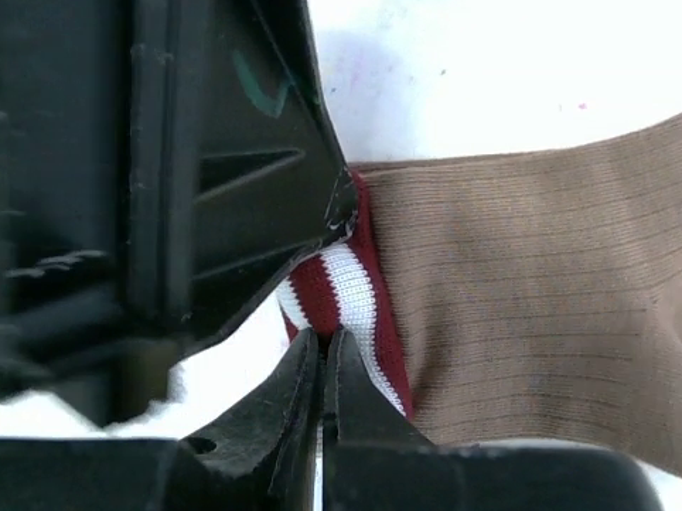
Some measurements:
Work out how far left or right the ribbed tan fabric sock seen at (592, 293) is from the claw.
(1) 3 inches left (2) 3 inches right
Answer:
(2) 3 inches right
